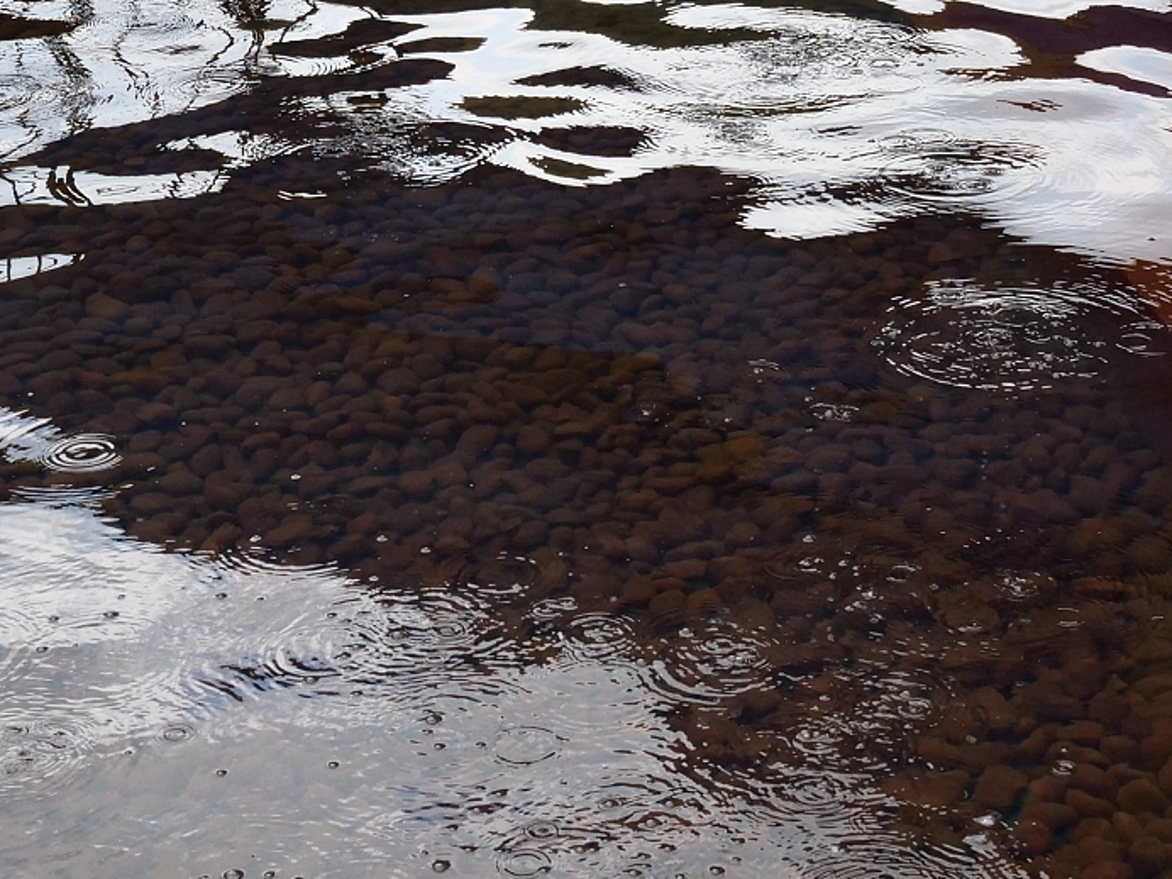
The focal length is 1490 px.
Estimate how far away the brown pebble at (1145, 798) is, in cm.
188.0
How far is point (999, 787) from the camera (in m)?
1.903
